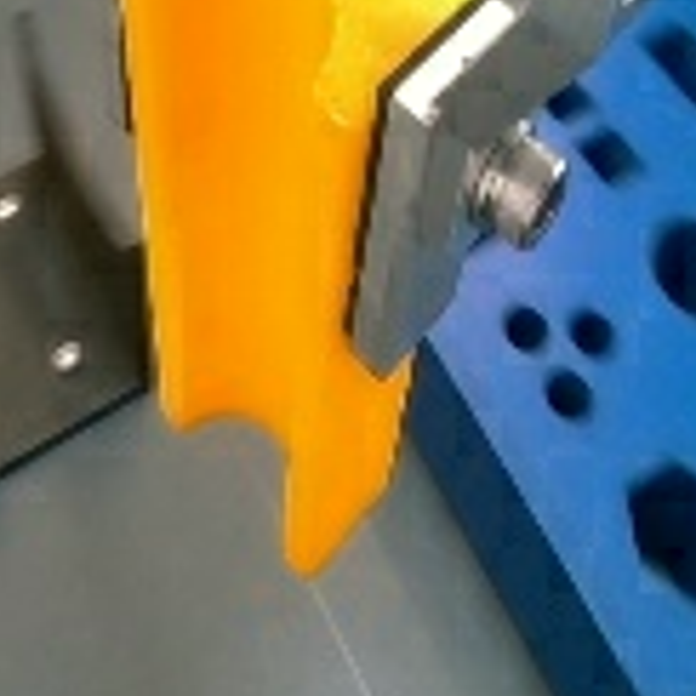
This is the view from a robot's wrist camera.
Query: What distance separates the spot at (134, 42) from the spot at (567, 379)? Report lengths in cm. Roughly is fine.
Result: 26 centimeters.
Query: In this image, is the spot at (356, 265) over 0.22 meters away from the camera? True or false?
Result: False.
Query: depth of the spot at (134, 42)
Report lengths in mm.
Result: 135 millimeters.
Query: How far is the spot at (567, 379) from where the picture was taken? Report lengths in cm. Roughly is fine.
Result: 37 centimeters.
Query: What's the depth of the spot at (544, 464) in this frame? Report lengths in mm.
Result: 344 millimeters.
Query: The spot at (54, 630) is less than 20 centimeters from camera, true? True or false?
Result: False.
